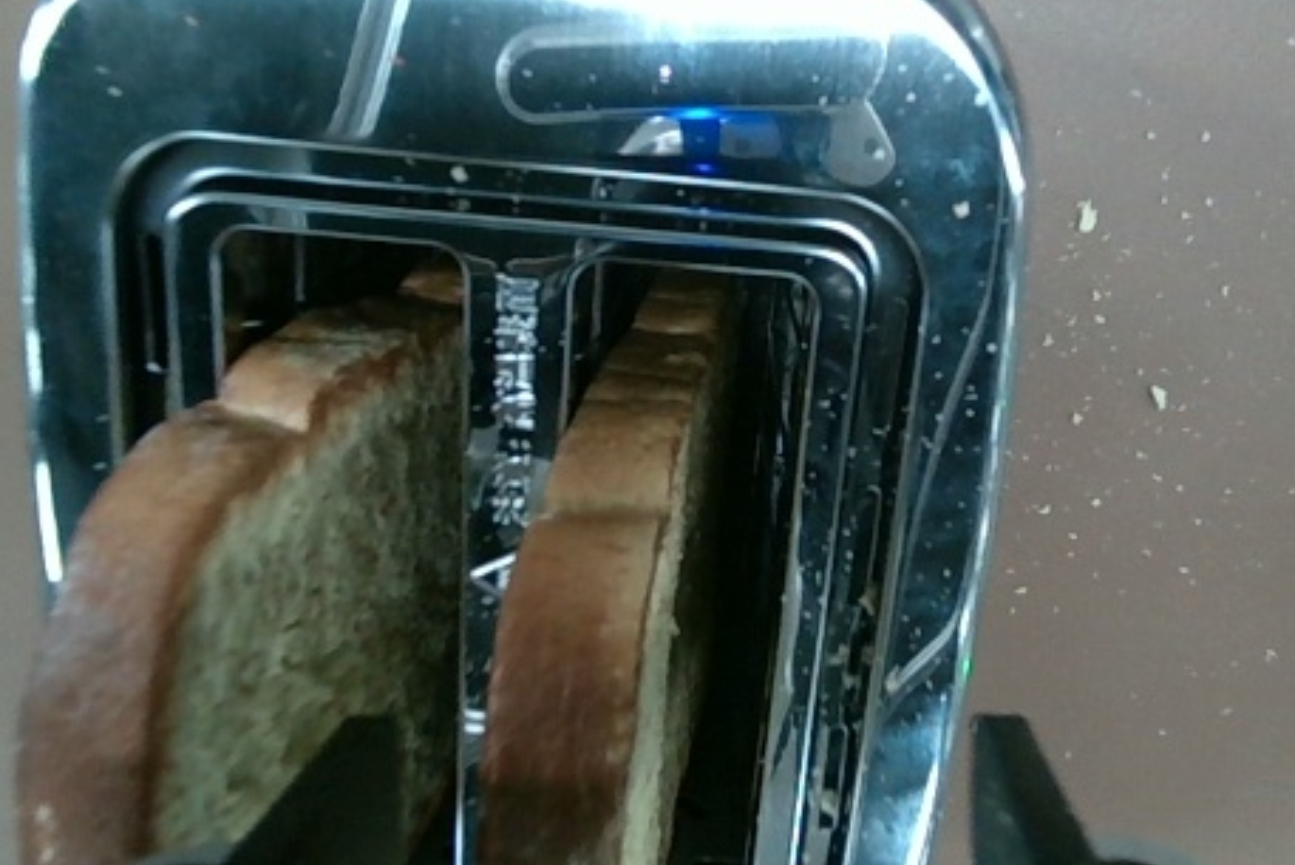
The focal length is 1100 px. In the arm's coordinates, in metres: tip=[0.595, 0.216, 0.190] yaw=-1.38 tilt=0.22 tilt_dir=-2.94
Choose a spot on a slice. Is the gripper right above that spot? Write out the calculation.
Slice: at (259, 588)
Going straight down, the gripper lands at: (692, 705)
Offset right in the picture ≈ -0.056 m
Offset up in the picture ≈ 0.033 m
Picture right, in the arm's axes = (cos(yaw), sin(yaw)) = (cos(-1.38), sin(-1.38)) = (0.190, -0.982)
Picture up, in the arm's axes = (-sin(yaw), cos(yaw)) = (0.982, 0.190)
Move = offset right × picture right + offset up × picture up = -0.056 × (0.190, -0.982) + 0.033 × (0.982, 0.190) = (0.022, 0.061) m
Goal = tip + move = (0.595, 0.216) + (0.022, 0.061) = (0.617, 0.277) m
Length of the move = √(0.022² + 0.061²) = 0.065 m
Lined up (within 0.02 m)? 0.065 ≥ 0.02, so no
